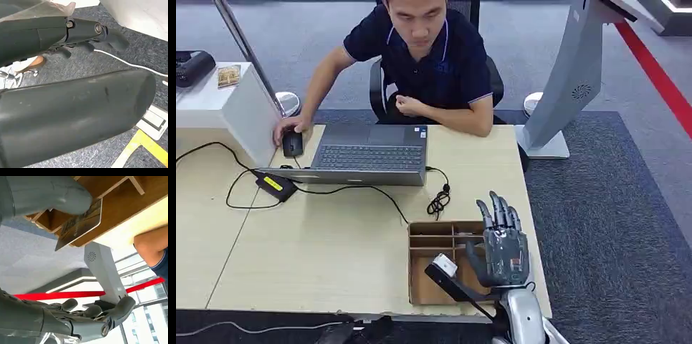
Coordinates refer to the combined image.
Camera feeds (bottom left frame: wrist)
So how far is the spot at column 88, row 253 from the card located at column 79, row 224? Roughly 1.28m.
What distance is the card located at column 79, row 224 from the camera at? Roughly 0.14m.
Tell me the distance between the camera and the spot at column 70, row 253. Roughly 2.45m.
